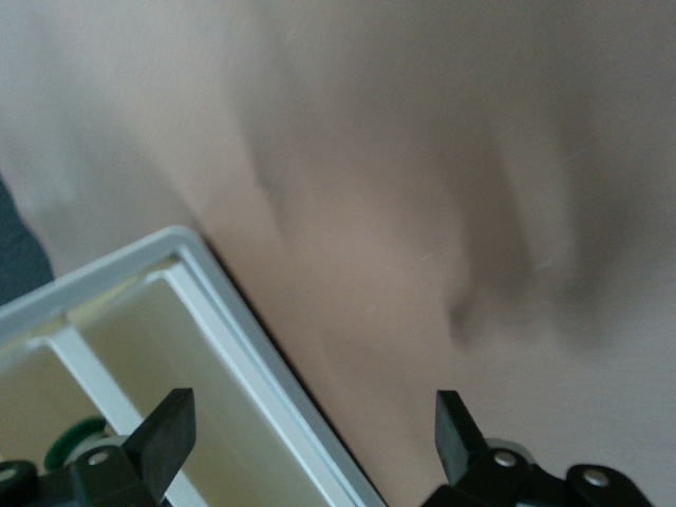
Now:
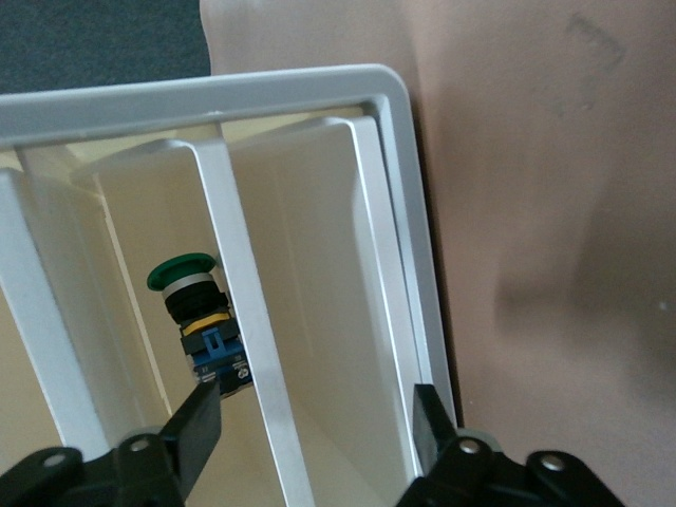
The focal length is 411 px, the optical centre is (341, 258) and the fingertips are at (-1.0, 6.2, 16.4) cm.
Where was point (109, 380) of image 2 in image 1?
out of view
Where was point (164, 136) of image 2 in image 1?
[21, 341]
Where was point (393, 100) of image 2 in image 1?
[190, 245]
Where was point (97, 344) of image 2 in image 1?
out of view
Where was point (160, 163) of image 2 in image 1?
[24, 363]
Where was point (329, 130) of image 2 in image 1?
[151, 284]
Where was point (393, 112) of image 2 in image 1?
[194, 253]
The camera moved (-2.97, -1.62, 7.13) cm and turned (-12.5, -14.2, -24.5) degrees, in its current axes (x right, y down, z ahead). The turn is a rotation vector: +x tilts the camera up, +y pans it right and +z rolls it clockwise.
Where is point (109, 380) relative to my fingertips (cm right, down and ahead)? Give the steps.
In image 1: out of view, so can't triangulate
Depth by eye ≈ 17.6 cm
Right of the camera ≈ -10.1 cm
Down from the camera ≈ 5.3 cm
From the fingertips = (right, down, depth) - fingertips = (-10.1, 5.3, 17.6) - (-1.0, 6.2, 16.4) = (-9.1, -0.9, 1.2) cm
Between the fingers? no
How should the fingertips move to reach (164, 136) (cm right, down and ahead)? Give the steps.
In image 1: (21, 341)
Lens distortion: small
With the camera's turn undone = (21, 341) rotated by (12.5, 14.2, 24.5) degrees = (169, 145)
Disparity in y = 145 - 136 = 9 px, too small to triangulate
Depth by eye ≈ 14.7 cm
Right of the camera = (x - centre x) · depth / focal length = (164 - 341) · 14.7 / 411 = -6.3 cm
Down from the camera = (y - centre y) · depth / focal length = (136 - 258) · 14.7 / 411 = -4.4 cm
From the fingertips = (right, down, depth) - fingertips = (-6.3, -4.4, 14.7) - (-1.0, 6.2, 16.4) = (-5.3, -10.6, -1.7) cm
Between the fingers? no
